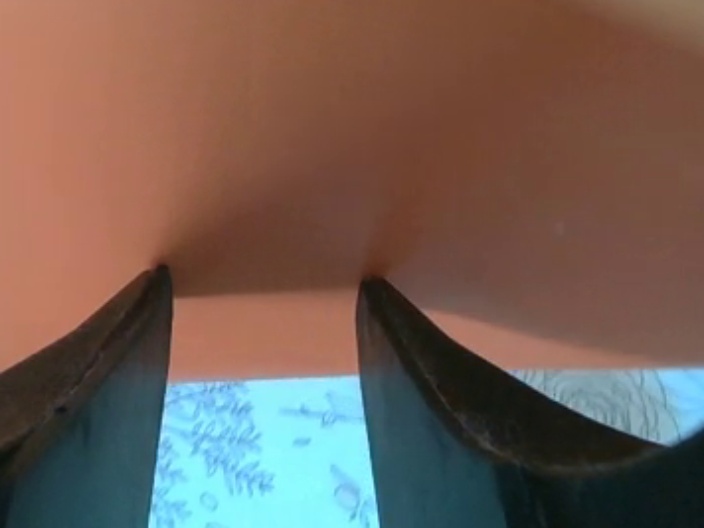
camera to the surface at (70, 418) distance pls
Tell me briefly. It's 7.8cm away.
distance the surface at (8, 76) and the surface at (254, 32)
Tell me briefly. It's about 6.8cm.
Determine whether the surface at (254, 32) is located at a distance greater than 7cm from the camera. Yes
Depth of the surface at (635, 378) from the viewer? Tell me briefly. 18.0cm from the camera.
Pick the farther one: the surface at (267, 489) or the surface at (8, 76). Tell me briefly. The surface at (267, 489) sits farther back.
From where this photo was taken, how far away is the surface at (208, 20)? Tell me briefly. I'd estimate 15.3cm.
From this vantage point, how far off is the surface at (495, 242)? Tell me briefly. It's roughly 15.3cm from the lens.
